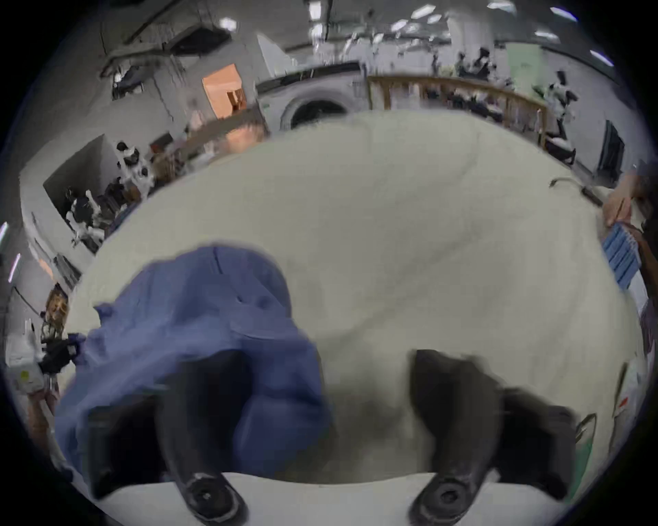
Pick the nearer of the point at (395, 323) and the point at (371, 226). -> point at (395, 323)
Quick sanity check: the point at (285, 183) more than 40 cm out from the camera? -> no
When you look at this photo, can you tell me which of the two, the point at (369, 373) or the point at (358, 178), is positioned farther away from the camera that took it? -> point at (358, 178)
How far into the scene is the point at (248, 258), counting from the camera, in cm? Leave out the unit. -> 24.0
